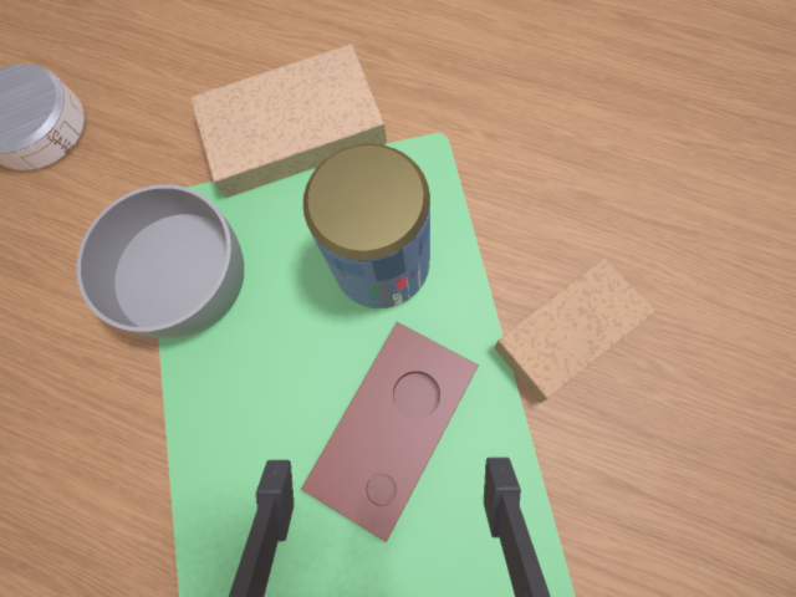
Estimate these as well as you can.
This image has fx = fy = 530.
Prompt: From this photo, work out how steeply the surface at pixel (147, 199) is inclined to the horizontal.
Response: Approx. 88 deg

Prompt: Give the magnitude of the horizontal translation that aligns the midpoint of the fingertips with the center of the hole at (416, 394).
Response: Approx. 0.048 m

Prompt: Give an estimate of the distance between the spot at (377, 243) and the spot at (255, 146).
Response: Approx. 0.176 m

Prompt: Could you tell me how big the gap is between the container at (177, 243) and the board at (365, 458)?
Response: Approx. 0.114 m

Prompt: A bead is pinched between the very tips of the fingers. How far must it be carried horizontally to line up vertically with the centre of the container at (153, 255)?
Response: Approx. 0.228 m

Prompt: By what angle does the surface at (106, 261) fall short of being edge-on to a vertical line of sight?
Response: Approx. 7 deg

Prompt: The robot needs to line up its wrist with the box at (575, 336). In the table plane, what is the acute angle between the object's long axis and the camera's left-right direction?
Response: Approx. 37 deg

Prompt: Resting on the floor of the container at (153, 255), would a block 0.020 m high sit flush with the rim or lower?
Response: Yes

